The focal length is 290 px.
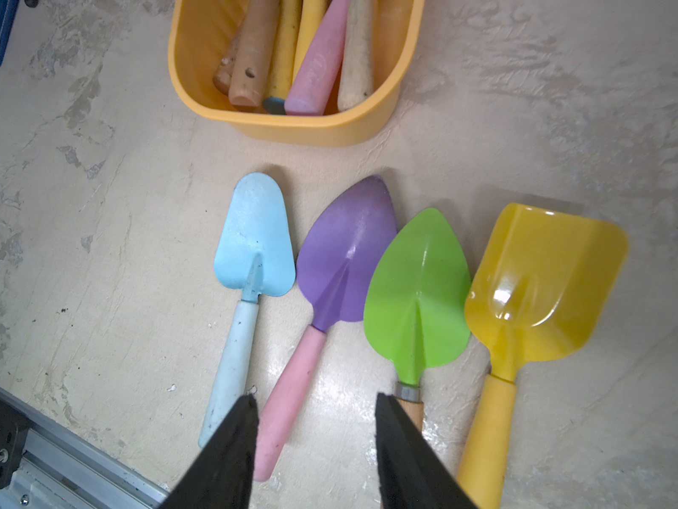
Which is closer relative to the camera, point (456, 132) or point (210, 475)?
point (210, 475)

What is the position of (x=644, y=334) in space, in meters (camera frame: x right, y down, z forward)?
(0.185, 0.045, 0.192)

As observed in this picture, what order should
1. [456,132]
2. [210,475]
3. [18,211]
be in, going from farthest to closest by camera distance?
[18,211] → [456,132] → [210,475]

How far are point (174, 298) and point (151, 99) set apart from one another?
7.41 inches

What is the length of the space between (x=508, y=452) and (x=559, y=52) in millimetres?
254

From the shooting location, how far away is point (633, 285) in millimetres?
195

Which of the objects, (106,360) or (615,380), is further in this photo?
(106,360)

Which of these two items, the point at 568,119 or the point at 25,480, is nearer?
the point at 568,119

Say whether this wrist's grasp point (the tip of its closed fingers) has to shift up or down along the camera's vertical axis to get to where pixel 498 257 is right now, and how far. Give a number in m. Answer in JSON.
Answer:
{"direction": "up", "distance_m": 0.048}

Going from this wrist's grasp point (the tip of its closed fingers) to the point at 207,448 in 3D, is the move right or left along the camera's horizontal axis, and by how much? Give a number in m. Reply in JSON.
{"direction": "left", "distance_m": 0.026}

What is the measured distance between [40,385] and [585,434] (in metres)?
0.489

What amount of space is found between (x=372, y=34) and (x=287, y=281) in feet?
0.564

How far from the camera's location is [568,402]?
0.198 meters

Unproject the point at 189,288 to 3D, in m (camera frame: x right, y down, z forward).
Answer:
(-0.140, 0.029, 0.254)

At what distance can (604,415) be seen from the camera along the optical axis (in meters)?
0.194

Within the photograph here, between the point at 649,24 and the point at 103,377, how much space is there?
0.507 m

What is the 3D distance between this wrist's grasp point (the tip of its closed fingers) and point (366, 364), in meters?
0.134

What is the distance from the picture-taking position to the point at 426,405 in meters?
0.214

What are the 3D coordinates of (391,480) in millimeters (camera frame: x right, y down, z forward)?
(14, 60, 83)

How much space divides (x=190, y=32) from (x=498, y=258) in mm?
258

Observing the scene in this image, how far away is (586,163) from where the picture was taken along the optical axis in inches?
7.96

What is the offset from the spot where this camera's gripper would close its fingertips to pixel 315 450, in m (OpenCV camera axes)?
(-0.012, 0.094, 0.131)

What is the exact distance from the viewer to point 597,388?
0.641ft

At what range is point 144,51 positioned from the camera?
27.6cm

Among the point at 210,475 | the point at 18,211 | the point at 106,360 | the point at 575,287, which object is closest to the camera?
the point at 210,475

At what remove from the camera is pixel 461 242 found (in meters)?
0.215

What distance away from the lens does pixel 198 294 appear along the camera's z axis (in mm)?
252
